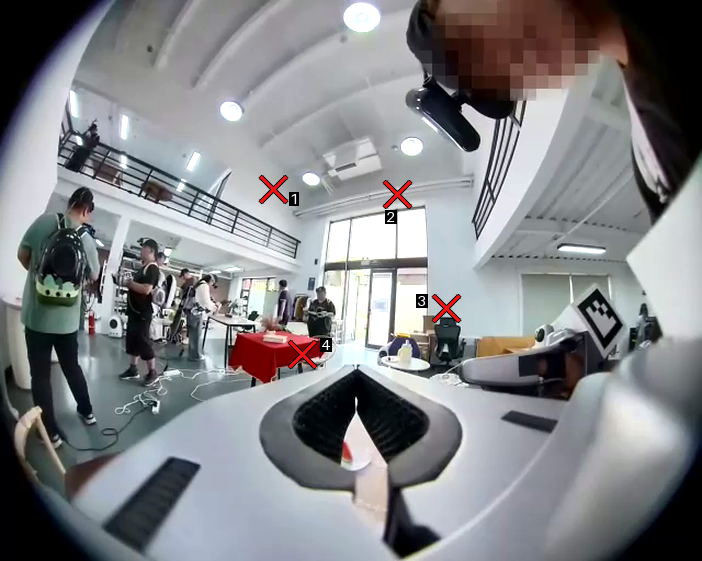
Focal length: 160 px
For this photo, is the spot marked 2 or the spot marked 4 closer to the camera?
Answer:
spot marked 4
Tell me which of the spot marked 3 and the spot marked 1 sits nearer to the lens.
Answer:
spot marked 3
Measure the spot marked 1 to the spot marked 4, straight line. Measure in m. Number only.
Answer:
5.83
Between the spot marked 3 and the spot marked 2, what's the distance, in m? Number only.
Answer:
3.57
